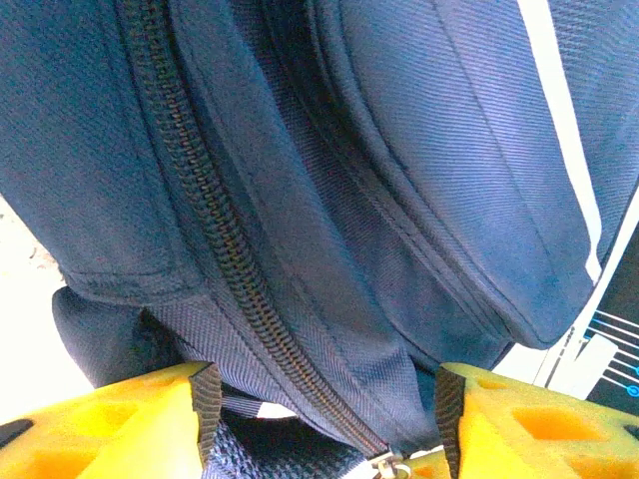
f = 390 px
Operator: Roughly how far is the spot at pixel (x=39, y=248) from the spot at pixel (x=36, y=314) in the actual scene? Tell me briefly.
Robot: I get 2.0 cm.
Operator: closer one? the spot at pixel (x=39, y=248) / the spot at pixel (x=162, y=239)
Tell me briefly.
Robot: That's the spot at pixel (x=162, y=239).
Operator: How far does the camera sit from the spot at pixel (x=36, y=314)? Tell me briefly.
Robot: It's roughly 10.9 cm from the lens.
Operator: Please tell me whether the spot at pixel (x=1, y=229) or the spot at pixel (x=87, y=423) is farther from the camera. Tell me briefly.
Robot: the spot at pixel (x=1, y=229)
